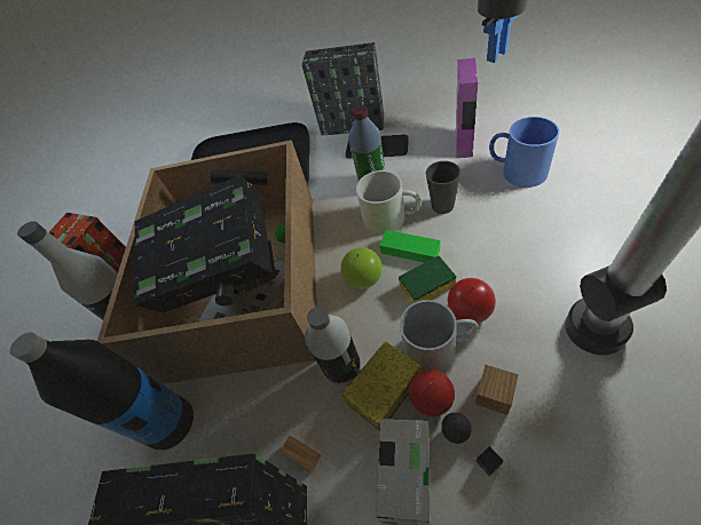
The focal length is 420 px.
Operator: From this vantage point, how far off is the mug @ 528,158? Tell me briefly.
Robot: I'd estimate 0.824 m.
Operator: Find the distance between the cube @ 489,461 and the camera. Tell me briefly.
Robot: Roughly 0.572 m from the viewpoint.
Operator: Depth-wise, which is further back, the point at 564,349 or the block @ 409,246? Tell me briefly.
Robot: I'd go with the block @ 409,246.
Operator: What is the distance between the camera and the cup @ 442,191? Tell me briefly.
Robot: I'd estimate 0.819 m.
